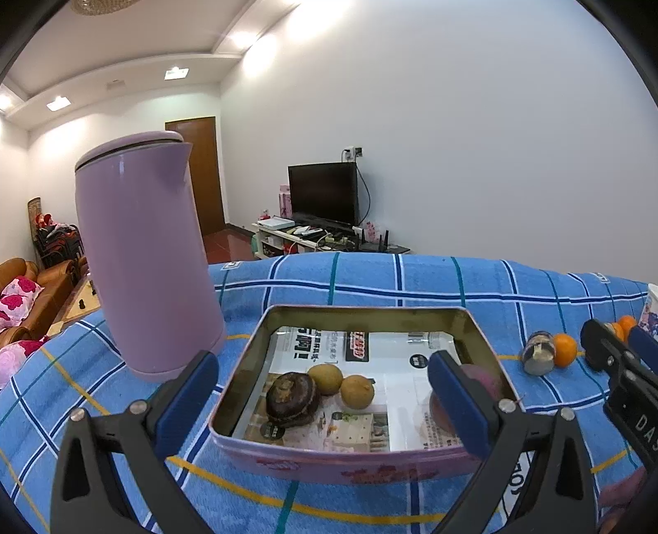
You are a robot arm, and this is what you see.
[request] distance from camera to the purple kettle @ (148, 262)? Reply in plain English.
[reply] Looks like 0.171 m.
[request] I wonder if the dark brown fruit @ (293, 399) is further away from the camera than the spot at (235, 243).
[reply] No.
[request] Guess how far the tin @ (470, 324) is from the lens. Reply in plain English.
[reply] Depth: 0.212 m.
[request] How far off is the dark brown fruit @ (293, 399) from the spot at (235, 243)? Reply in plain English.
[reply] It comes to 3.582 m.
[request] Roughly how far is the tin @ (470, 324) from the purple kettle @ (148, 262) in the actual scene? Reply in plain English.
[reply] The distance is about 0.295 m.
[request] Check: the spot at (298, 139) nearer than 3 m to camera?
[reply] Yes.
